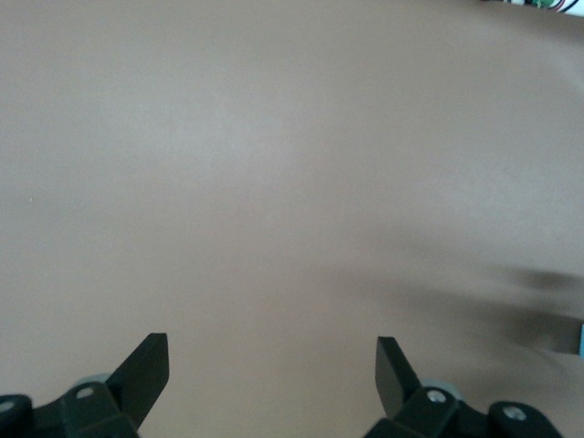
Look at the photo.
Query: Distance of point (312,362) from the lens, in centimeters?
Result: Approximately 64.3 centimeters
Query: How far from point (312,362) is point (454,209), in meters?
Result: Approximately 0.371 meters
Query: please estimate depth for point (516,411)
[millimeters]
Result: Approximately 97 millimeters
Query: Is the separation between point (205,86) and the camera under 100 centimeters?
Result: Yes
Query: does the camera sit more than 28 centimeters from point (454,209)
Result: Yes
